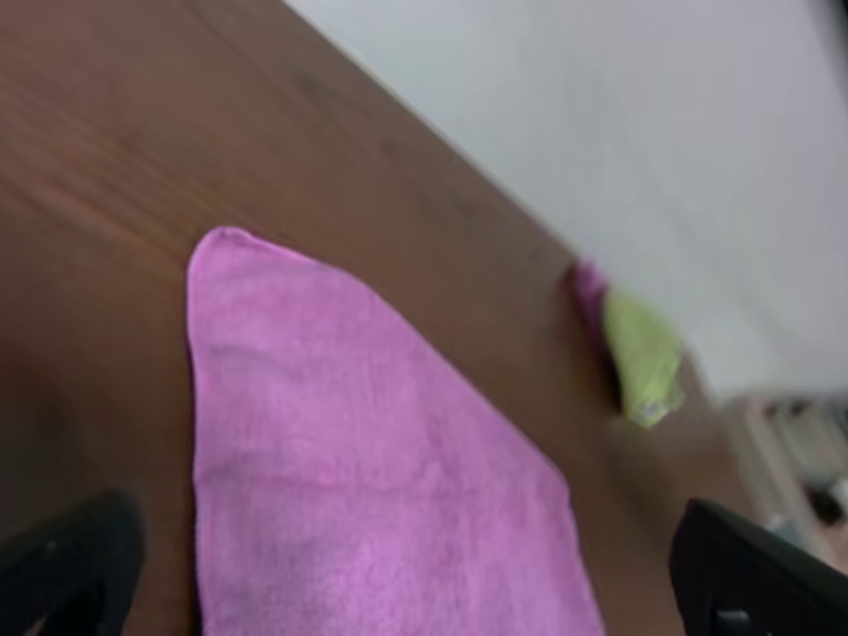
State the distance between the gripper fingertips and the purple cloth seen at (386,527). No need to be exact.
About 22 centimetres.

